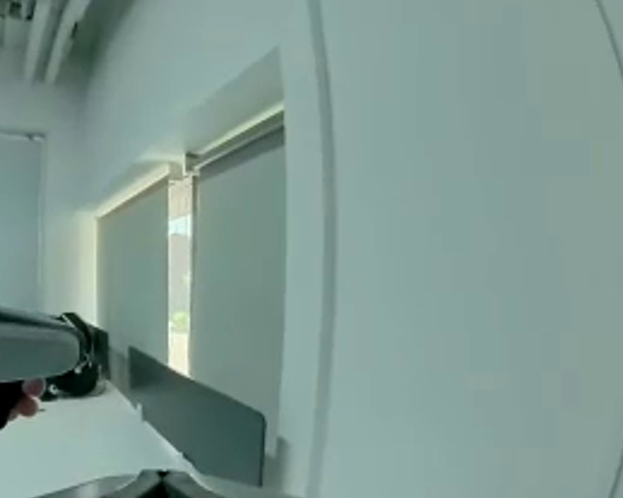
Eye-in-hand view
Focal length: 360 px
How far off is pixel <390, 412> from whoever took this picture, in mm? approximately 572 mm
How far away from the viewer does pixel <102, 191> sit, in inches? approximately 70.6 in
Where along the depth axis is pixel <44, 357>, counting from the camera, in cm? approximately 14.7 cm
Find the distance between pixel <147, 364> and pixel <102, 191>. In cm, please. approximately 123.5 cm
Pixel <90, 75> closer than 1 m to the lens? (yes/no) no
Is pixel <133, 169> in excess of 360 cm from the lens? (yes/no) no
